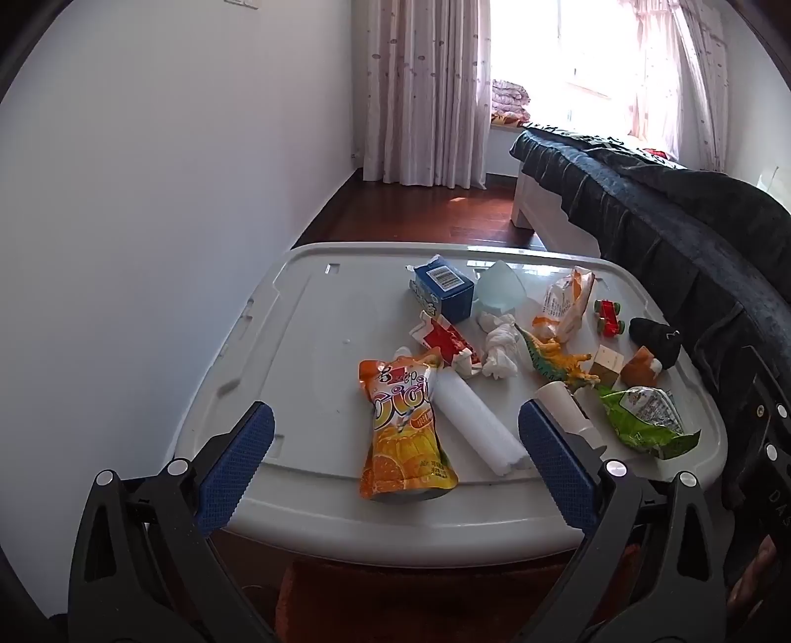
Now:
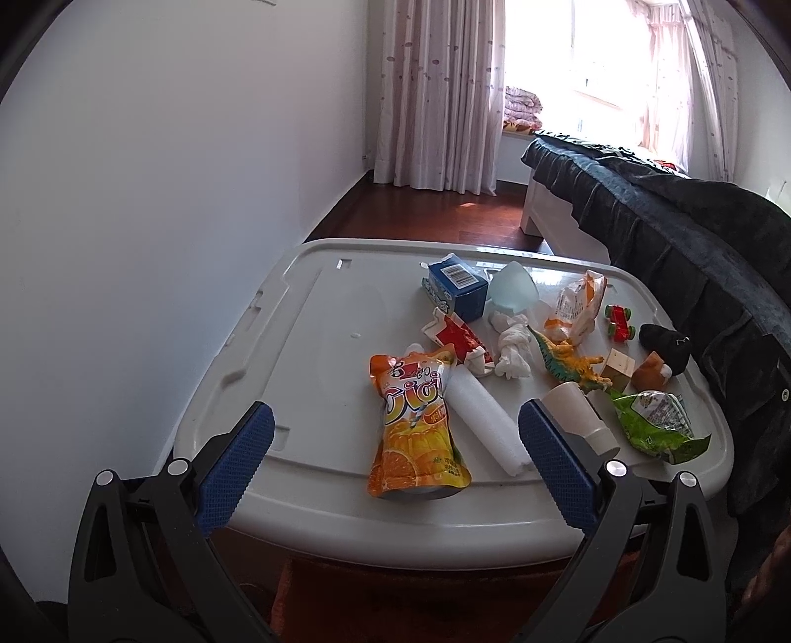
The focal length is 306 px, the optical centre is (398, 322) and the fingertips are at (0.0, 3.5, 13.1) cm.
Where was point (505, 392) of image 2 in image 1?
[493, 393]
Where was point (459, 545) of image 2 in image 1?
[452, 543]
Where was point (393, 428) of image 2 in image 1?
[381, 433]
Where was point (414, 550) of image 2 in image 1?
[408, 549]
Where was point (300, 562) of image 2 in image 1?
[302, 562]
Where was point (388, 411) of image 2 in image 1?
[376, 416]
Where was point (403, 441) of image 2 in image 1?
[391, 446]
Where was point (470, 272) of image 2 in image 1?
[456, 274]
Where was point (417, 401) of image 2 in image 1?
[404, 406]
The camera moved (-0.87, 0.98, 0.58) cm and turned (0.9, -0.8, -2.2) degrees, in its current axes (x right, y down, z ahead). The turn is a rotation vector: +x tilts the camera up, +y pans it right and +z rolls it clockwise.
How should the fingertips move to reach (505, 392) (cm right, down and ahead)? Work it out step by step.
Same point in image 1: (493, 393)
Lens distortion: too large to triangulate
Depth ≈ 28.3 cm
Right of the camera ≈ 10.6 cm
Down from the camera ≈ 7.0 cm
From the fingertips = (right, down, depth) - fingertips = (10.6, 7.0, 28.3) - (0.0, 3.5, 13.1) = (10.6, 3.5, 15.2) cm
Would the fingertips close on that exact spot? no
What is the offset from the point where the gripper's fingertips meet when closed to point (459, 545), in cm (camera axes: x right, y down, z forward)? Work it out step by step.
Same point in image 1: (452, 543)
Lens distortion: too large to triangulate
Depth ≈ 16.8 cm
Right of the camera ≈ 4.3 cm
Down from the camera ≈ 15.6 cm
From the fingertips = (right, down, depth) - fingertips = (4.3, 15.6, 16.8) - (0.0, 3.5, 13.1) = (4.3, 12.1, 3.7) cm
Would the fingertips close on that exact spot? no
